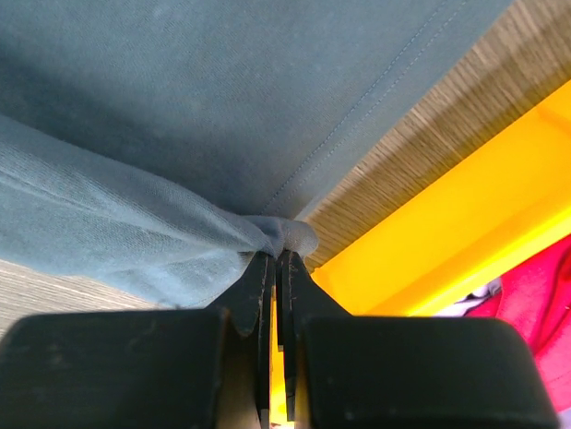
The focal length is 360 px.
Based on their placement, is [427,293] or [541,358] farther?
[541,358]

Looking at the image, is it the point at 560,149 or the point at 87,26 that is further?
the point at 560,149

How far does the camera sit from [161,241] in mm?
156

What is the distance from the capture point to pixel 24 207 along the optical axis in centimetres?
14.0

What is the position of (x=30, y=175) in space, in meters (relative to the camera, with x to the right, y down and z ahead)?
(-0.086, -0.013, 0.120)

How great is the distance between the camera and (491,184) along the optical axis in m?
0.152

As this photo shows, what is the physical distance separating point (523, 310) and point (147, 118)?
0.215 metres

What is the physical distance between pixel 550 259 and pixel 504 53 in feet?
0.362

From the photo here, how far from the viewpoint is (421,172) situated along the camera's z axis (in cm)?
17.7

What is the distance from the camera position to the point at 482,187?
0.504 ft

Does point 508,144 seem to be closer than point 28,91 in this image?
No

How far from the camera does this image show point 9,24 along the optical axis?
111 millimetres

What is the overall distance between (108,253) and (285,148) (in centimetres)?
9.0

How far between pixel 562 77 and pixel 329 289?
143 millimetres

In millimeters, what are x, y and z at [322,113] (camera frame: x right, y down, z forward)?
(15, -41, 148)

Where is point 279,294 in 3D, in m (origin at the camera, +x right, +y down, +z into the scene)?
(-0.002, 0.021, 0.097)

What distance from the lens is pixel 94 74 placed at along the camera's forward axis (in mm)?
124

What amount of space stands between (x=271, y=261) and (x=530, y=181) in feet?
0.343

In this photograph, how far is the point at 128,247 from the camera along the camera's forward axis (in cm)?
15.7

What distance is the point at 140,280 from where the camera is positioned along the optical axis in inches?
7.07

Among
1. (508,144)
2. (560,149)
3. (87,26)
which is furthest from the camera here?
(508,144)

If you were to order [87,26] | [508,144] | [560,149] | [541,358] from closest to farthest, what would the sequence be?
[87,26]
[560,149]
[508,144]
[541,358]

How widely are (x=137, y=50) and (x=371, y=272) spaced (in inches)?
5.22
